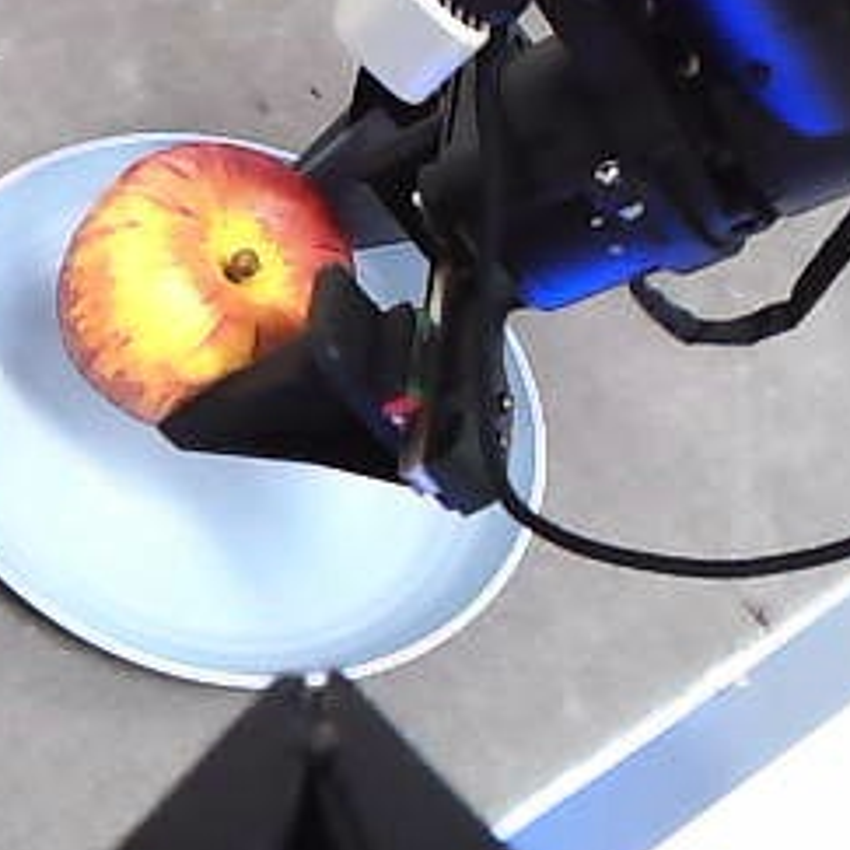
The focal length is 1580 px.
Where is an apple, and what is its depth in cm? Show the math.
Location: (187, 278)
Edge pixels: (65, 341), (312, 189)
Span in pixels = √((312 - 65)² + (341 - 189)²) = 290 px
Real span ≈ 7.7 cm
Distance from the camera = focal length · real span / span in pixels = 1580 · 7.7 / 290 = 42.0 cm
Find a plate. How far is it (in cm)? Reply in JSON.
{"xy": [208, 568], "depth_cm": 46.0}
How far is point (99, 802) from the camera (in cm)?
41.7
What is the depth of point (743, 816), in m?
0.471
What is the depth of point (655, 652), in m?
0.494
